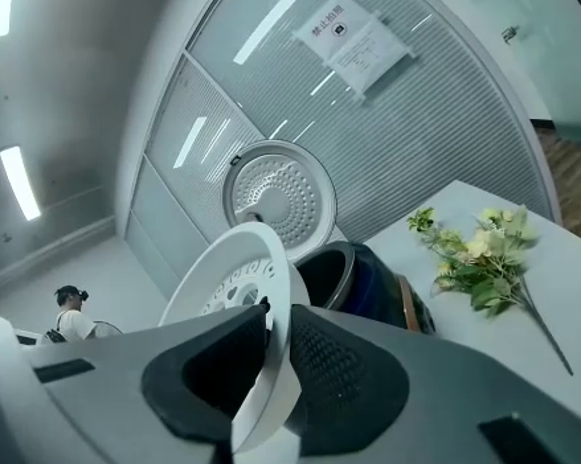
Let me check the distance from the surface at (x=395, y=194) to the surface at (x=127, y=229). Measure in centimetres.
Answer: 354.9 cm
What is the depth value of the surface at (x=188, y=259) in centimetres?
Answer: 208.1 cm
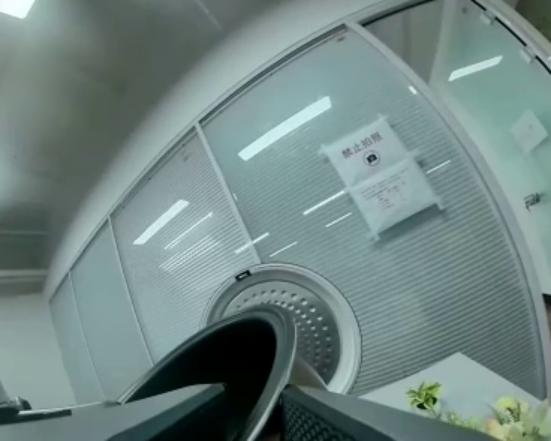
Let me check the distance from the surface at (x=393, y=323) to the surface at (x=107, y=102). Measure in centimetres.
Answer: 282.8 cm
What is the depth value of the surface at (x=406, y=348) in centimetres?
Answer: 80.6 cm
